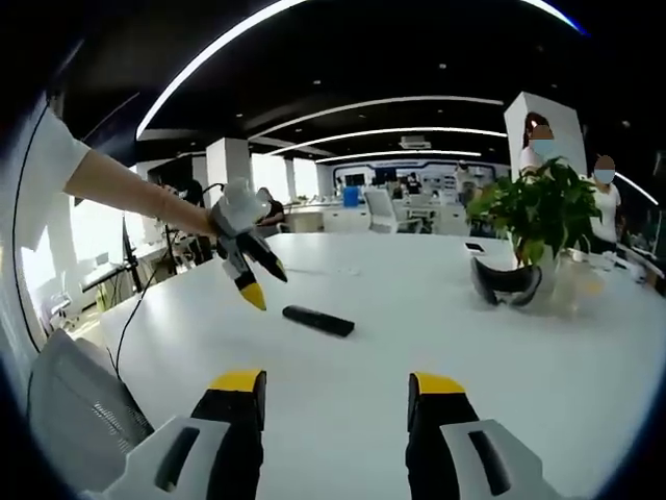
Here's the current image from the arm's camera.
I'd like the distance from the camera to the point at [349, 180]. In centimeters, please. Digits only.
509
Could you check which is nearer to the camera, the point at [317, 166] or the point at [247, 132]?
point at [247, 132]
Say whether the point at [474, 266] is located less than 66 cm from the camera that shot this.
yes
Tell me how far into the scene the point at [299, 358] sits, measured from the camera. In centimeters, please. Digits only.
31
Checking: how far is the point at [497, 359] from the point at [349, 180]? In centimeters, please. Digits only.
536
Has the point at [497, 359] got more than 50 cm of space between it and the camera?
no
